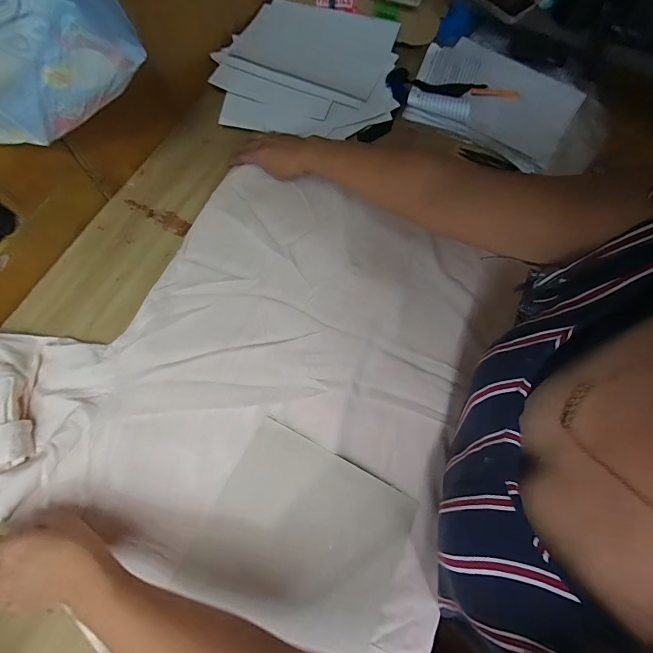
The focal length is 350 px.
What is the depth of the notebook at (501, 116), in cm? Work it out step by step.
Edge pixels: (410, 91), (582, 169)
Real size ≈ 33.4 cm
Size in pixels = √((582 − 410)² + (169 − 91)²) = 189 px
Distance = focal length × real size ÷ size in pixels = 350 × 33.4 ÷ 189 = 61.9 cm
